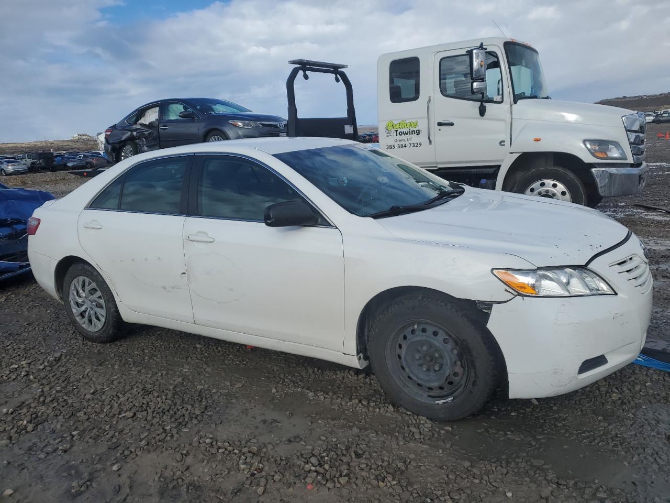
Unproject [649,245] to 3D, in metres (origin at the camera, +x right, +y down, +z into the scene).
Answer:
(3.78, -0.07, 6.90)

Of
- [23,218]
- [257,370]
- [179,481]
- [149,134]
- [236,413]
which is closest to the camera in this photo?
[179,481]

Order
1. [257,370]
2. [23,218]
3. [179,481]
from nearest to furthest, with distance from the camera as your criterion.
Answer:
[179,481]
[257,370]
[23,218]

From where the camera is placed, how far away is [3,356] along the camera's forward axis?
15.5 feet

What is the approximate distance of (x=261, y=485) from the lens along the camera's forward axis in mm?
2793

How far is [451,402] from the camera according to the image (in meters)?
3.18

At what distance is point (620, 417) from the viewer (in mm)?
3186

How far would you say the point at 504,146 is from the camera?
7750 mm

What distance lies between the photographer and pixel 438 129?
803 centimetres

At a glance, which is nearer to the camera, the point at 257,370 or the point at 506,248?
the point at 506,248

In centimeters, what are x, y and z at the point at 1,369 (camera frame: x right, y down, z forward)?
(-258, 91, 443)

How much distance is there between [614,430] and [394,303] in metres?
1.34

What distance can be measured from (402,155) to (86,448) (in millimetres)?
6178

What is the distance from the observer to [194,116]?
1090 cm

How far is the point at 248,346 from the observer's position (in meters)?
4.64

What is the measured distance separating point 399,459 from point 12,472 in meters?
2.06

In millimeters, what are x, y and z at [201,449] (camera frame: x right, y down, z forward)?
(-731, 1080, 3139)

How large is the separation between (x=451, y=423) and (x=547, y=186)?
5.22 m

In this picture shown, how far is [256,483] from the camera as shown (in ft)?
9.23

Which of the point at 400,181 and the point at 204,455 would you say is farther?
the point at 400,181

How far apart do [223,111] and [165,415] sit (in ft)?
27.6

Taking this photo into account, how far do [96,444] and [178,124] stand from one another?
8705 mm

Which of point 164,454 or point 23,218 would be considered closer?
point 164,454
